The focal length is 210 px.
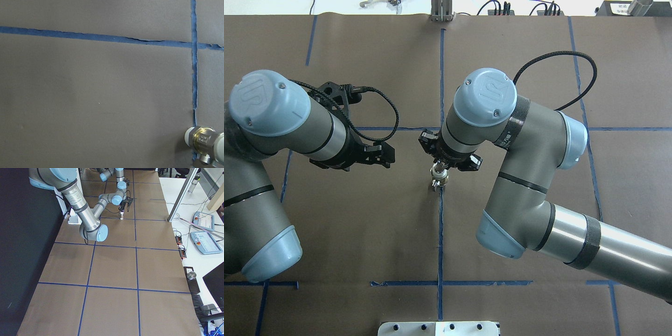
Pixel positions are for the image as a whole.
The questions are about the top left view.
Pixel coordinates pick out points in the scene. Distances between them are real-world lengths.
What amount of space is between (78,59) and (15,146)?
150 millimetres

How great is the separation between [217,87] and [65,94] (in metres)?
0.246

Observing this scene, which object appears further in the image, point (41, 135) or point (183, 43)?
point (183, 43)

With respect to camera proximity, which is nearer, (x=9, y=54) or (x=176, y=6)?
(x=9, y=54)

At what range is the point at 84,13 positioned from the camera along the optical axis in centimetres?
31.7

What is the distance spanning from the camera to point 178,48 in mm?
338

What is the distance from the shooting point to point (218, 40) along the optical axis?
352 mm

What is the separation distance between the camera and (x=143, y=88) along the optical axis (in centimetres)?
32.1

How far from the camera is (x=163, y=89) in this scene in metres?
0.327

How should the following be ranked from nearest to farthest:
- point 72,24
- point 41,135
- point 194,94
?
point 41,135, point 72,24, point 194,94

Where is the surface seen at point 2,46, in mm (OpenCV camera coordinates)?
(-155, -53, 292)

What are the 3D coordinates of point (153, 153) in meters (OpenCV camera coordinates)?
(0.063, 0.106, 0.314)

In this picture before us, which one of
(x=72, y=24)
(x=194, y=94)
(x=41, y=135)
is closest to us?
(x=41, y=135)

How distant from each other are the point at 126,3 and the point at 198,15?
12.5 centimetres

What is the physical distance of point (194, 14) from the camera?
34.9cm

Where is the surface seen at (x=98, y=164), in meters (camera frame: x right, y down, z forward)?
(-0.019, 0.117, 0.299)

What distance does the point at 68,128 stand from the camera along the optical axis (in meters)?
0.297

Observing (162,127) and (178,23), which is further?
(178,23)

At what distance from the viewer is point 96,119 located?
305 millimetres

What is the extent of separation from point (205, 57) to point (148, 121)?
0.147 m

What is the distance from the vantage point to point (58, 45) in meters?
0.306

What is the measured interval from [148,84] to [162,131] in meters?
0.075

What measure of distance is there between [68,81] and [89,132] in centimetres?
8.1
